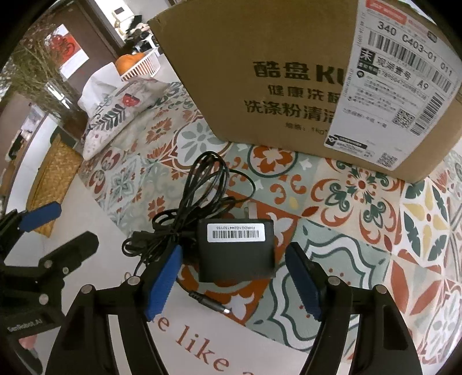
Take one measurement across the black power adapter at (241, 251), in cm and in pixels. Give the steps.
Physical size: about 4.9 cm
Opposite edges: (198, 251), (274, 251)
Size in pixels = 274 - 198 = 76 px
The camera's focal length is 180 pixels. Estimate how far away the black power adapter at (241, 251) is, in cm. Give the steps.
Distance from the camera = focal length * physical size / size in pixels = 180 * 4.9 / 76 = 11.6 cm
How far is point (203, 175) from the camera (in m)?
0.140
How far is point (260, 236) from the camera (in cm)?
11.4
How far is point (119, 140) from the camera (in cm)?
29.1
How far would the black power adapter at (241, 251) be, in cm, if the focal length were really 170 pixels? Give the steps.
Distance from the camera = focal length * physical size / size in pixels = 170 * 4.9 / 76 = 11.0 cm
